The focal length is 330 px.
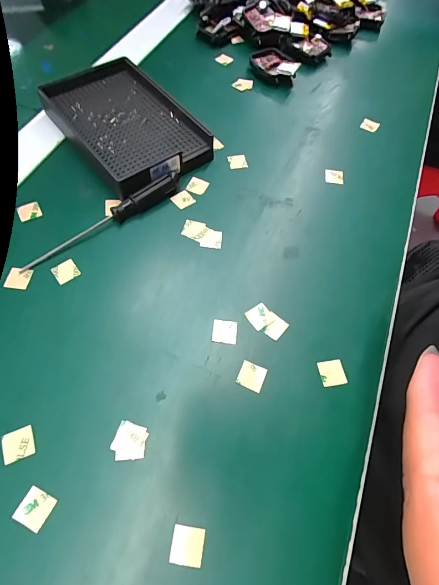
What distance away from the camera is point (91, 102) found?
29.4 cm

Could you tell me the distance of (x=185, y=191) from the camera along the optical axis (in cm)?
26.6

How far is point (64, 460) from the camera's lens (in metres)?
0.177

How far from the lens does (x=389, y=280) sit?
24.0cm

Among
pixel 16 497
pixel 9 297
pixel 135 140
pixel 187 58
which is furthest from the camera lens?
pixel 187 58

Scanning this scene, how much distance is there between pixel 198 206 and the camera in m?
0.263

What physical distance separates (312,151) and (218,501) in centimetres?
28.0

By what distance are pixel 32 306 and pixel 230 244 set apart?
14.1cm

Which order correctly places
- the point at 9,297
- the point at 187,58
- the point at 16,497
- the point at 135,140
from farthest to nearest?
1. the point at 187,58
2. the point at 135,140
3. the point at 9,297
4. the point at 16,497

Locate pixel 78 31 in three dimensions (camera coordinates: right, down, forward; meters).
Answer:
(-0.449, -0.834, 1.063)

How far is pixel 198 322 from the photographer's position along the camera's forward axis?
0.714 ft

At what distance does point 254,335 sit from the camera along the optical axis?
215 mm

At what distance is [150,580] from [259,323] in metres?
0.143

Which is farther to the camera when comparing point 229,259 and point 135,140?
point 135,140

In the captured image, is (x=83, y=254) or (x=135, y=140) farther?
(x=135, y=140)

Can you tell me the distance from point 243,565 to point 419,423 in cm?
11.6

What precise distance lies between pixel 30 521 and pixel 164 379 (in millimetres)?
93

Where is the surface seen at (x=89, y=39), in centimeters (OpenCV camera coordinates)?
(-42.5, -82.8, 108.6)

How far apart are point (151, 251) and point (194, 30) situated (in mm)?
298

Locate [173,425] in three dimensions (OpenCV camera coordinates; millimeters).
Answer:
(-26, 75, 189)

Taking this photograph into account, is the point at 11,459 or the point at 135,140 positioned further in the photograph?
the point at 135,140

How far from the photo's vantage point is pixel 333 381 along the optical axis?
0.669 ft

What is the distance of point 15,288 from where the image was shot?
222mm
